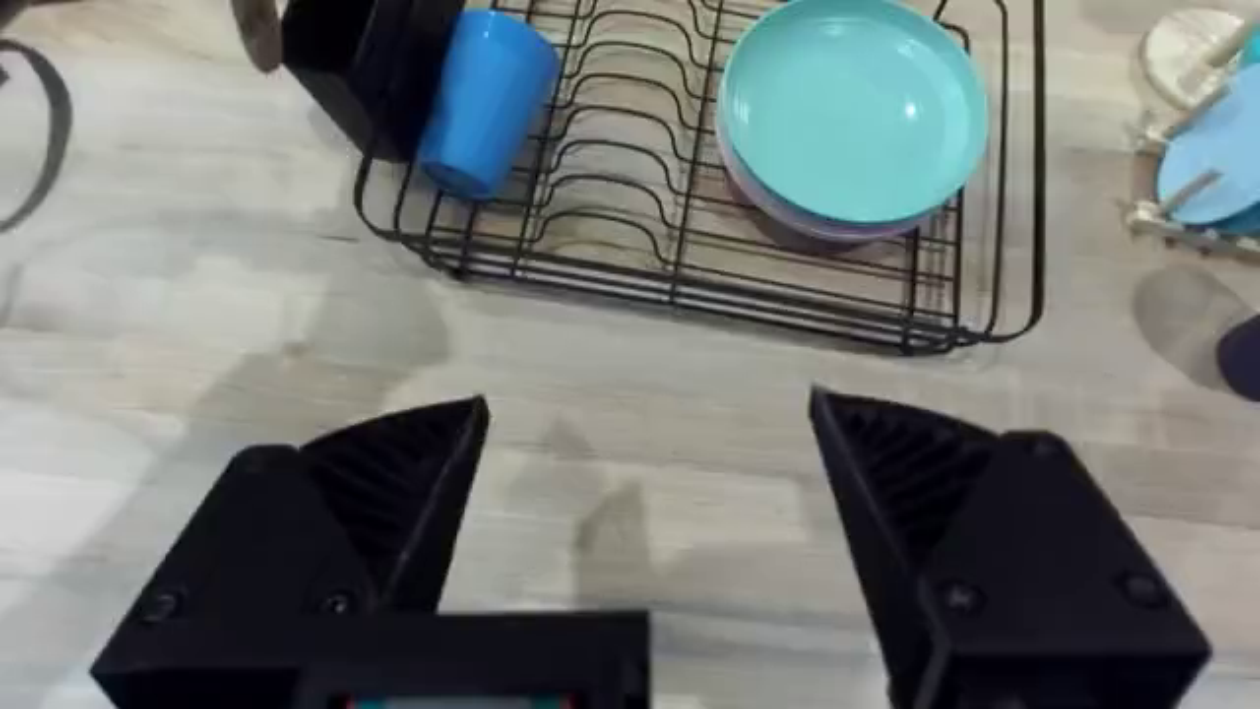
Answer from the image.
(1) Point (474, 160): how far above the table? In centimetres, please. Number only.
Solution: 7.0
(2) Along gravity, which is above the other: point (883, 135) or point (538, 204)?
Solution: point (883, 135)
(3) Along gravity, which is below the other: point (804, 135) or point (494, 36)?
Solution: point (804, 135)
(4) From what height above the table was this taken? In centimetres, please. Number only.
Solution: 46.8
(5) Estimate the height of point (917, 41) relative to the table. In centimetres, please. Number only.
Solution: 6.3
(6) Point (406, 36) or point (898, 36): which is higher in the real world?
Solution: point (406, 36)
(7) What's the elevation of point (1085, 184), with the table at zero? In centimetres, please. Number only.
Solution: 0.0
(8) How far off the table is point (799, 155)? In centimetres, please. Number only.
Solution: 5.3
